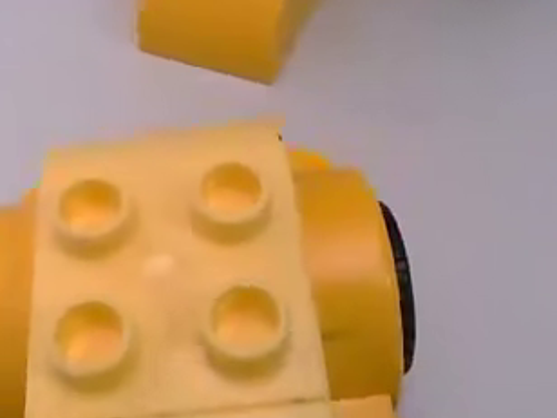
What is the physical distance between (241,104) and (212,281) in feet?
0.245

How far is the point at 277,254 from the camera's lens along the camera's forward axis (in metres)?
0.082

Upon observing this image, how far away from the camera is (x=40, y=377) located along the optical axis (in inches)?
2.87

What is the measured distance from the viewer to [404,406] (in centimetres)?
11.2

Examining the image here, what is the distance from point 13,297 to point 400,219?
0.072 meters

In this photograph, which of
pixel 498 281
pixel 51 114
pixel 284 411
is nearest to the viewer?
pixel 284 411

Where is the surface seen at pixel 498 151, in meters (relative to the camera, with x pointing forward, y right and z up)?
(0.141, 0.042, 0.011)

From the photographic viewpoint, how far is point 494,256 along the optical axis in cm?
12.8

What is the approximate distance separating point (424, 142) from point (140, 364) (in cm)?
8.6

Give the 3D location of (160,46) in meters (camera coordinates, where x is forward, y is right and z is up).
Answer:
(0.154, -0.026, 0.036)

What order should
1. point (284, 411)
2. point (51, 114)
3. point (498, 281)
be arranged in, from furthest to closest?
point (51, 114) > point (498, 281) > point (284, 411)

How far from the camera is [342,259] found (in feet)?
0.293

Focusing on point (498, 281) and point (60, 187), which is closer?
point (60, 187)

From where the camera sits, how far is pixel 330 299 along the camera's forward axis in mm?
88

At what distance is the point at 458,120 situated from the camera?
145 mm

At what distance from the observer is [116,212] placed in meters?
0.085

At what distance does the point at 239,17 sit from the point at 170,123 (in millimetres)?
26

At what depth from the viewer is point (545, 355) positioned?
0.117 m

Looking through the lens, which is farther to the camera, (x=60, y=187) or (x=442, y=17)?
(x=442, y=17)

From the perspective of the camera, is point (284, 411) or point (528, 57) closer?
point (284, 411)

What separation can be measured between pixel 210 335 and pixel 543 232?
0.257 ft

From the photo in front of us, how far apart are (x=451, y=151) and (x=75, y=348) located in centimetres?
9.0

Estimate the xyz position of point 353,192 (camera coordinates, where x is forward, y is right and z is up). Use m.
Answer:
(0.096, 0.010, 0.002)
